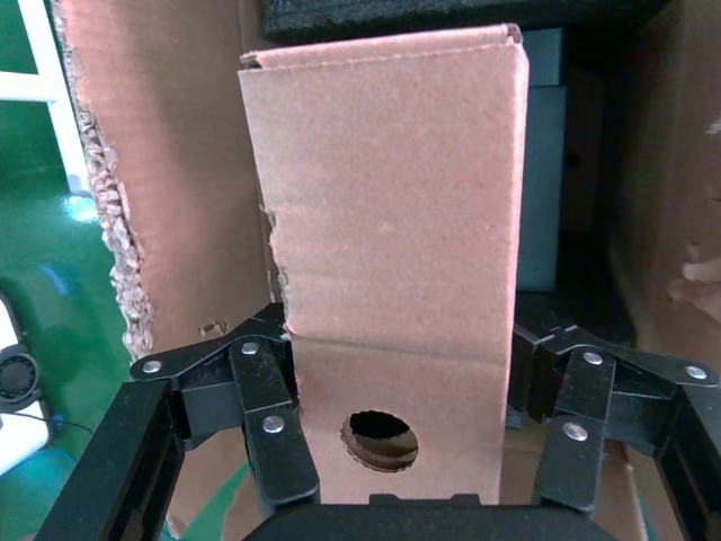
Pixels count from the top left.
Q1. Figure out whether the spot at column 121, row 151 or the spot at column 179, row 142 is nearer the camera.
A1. The spot at column 121, row 151

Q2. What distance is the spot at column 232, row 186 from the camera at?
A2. About 343 mm

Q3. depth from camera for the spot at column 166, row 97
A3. About 273 mm

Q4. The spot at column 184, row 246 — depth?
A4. About 296 mm

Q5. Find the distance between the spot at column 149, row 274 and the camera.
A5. About 267 mm

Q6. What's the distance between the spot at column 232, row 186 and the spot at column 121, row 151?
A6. About 103 mm

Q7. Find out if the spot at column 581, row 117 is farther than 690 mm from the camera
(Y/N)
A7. N

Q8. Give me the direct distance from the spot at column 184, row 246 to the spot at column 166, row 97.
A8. About 84 mm

